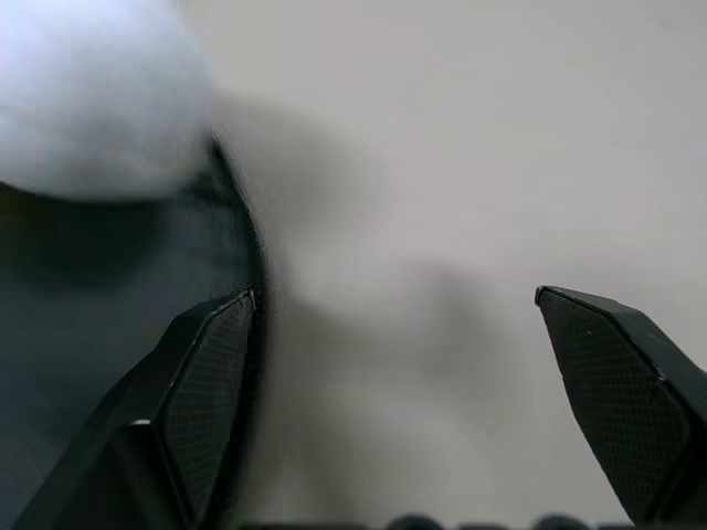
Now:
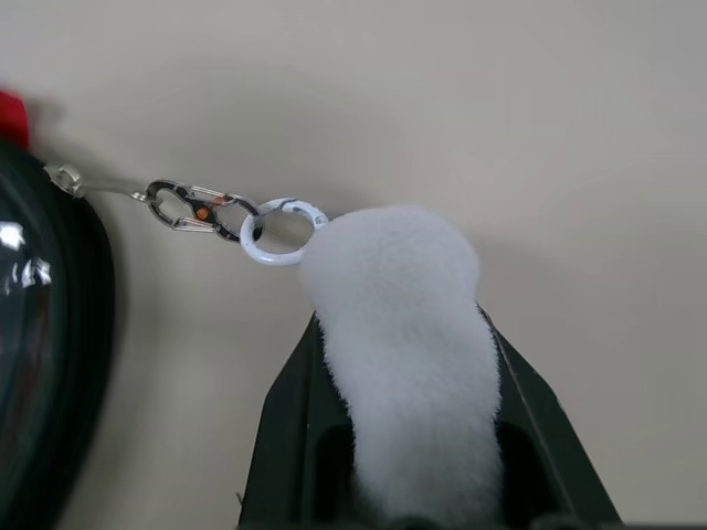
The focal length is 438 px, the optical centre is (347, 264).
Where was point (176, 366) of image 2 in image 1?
[315, 337]
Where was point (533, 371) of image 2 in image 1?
on the gripper
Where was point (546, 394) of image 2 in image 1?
on the gripper
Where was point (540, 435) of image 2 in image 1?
on the gripper
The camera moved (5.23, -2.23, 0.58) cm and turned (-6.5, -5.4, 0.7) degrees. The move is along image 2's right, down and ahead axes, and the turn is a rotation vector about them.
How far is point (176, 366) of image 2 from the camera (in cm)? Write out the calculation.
Same point in image 1: (315, 337)
Lens distortion: small
Without the rotation = (315, 337) rotated by (6.5, 5.4, -0.7) degrees = (357, 287)
Shift in x = 357 - 176 = 181 px
Pixels from centre = 357 - 347 = 10 px
Depth = (focal length * move right - pixels from centre * move ahead) / shift = (438 * 5.23 - 10 * 0.58) / 181 = (2290.74 - 5.8) / 181 = 2284.94 / 181 = 12.6 cm
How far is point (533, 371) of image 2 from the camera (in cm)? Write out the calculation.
Same point in image 1: it moves with the camera, so can't triangulate
Depth by eye ≈ 7.0 cm
